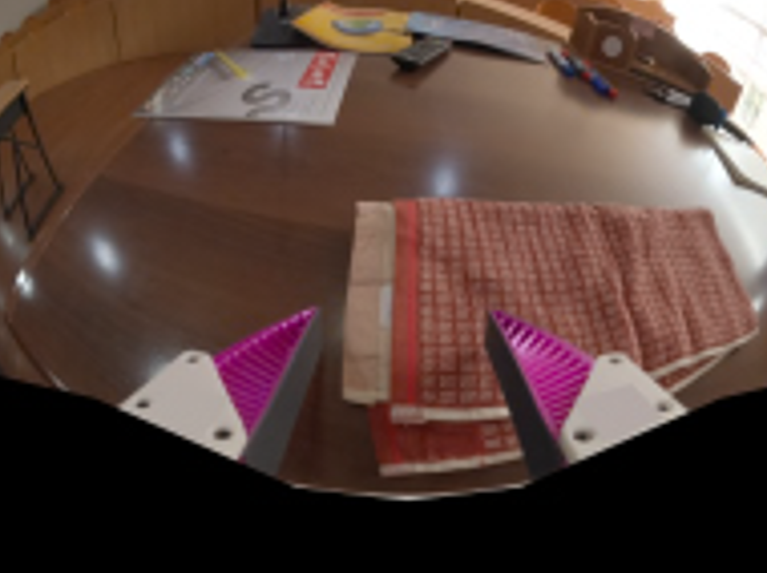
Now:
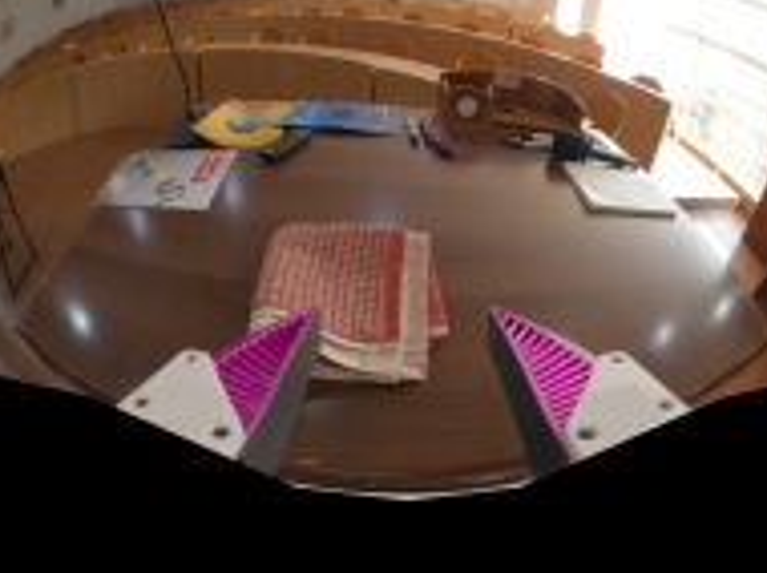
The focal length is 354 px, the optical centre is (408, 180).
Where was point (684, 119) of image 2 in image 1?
[740, 105]
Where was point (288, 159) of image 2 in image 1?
[428, 71]
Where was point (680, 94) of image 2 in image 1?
[739, 79]
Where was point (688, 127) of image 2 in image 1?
[743, 114]
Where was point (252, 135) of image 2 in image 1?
[370, 39]
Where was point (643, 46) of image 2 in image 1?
[708, 24]
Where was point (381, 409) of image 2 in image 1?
hidden
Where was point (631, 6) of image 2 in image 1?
out of view
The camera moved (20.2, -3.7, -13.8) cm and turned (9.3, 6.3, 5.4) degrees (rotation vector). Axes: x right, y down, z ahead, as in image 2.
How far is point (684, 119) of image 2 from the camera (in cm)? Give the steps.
In image 1: (740, 105)
Lens distortion: too large to triangulate
Depth ~ 380.3 cm
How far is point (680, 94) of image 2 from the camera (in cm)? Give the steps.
In image 1: (739, 79)
Lens distortion: too large to triangulate
Depth ~ 380.0 cm
